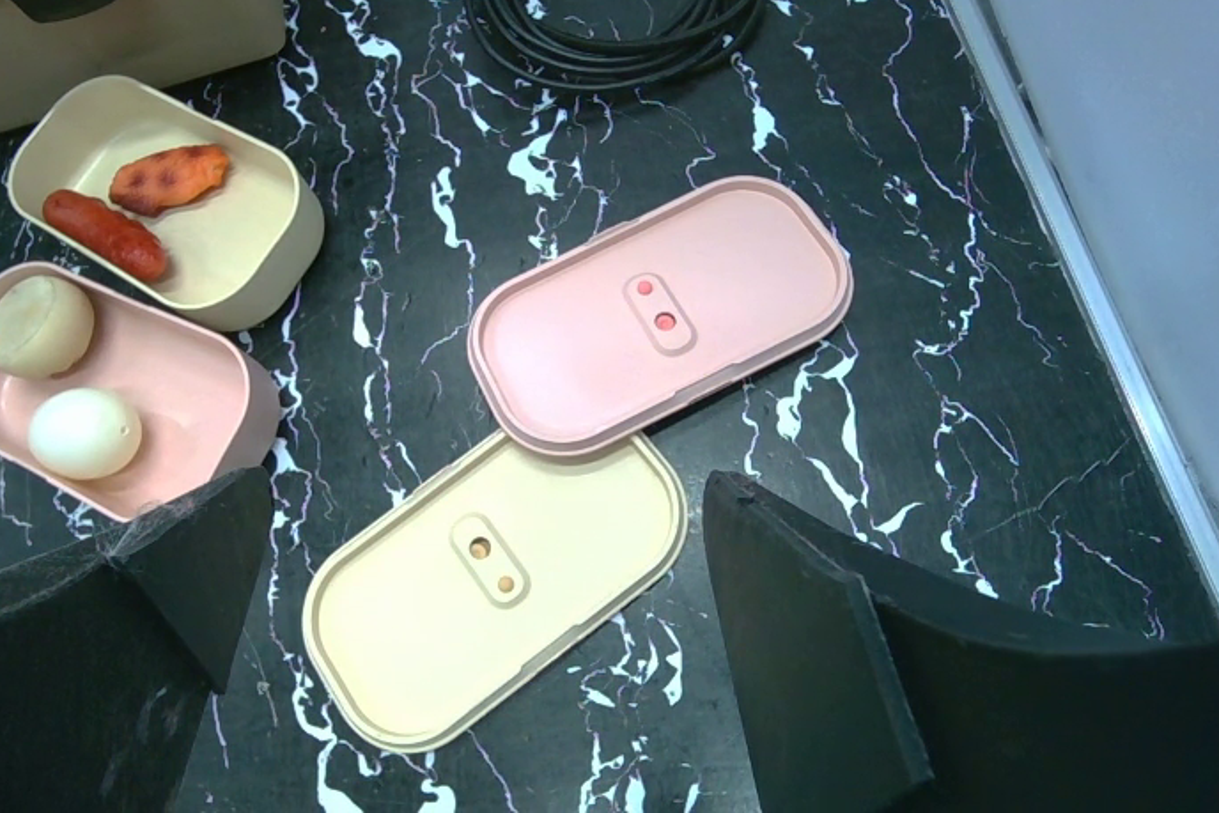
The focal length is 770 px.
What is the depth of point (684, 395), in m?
0.358
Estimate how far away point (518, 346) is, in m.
0.384
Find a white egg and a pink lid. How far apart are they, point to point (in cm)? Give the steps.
White egg: at (84, 427), depth ≈ 37.9 cm
Pink lid: at (704, 289), depth ≈ 38.1 cm
Gap in the image plane ≈ 31.5 cm
Depth gap = 38.1 − 37.9 = 0.2 cm
Straight-line distance = √(gap in the image plane² + depth gap²) = √(31.5² + 0.2²) = 31.5 cm
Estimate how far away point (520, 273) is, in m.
0.411
